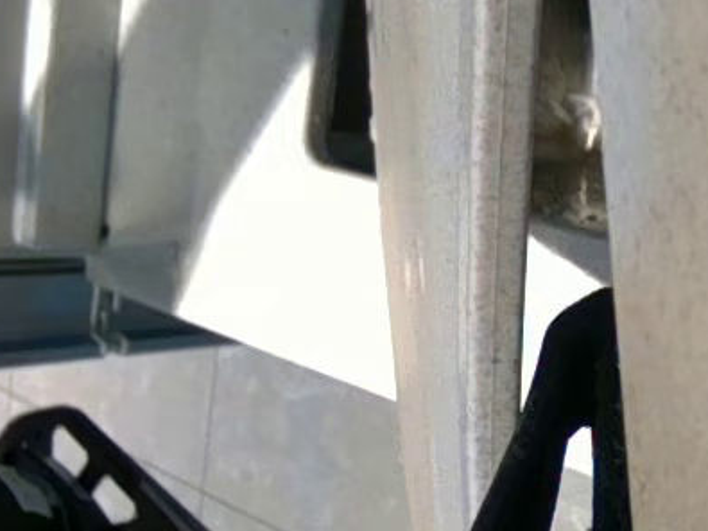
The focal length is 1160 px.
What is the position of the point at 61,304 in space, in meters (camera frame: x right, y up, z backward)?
(-0.177, -0.026, -0.750)

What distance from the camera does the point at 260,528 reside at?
6.333 feet

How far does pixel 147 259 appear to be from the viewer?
2.239ft

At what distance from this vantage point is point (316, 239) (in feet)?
1.912

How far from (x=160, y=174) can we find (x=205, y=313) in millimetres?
84

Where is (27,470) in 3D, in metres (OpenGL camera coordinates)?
(-0.181, -0.117, -0.680)

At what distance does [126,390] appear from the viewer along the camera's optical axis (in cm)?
218.1

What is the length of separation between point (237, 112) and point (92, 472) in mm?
225

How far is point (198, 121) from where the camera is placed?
0.648 metres

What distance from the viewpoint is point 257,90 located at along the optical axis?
614mm

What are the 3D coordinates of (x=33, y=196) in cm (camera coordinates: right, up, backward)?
(-17.6, 3.7, -68.8)

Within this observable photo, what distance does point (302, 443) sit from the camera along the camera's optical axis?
1.869 m

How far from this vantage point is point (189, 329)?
2.622ft

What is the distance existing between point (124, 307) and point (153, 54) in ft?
0.592

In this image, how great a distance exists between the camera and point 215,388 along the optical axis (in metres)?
2.011
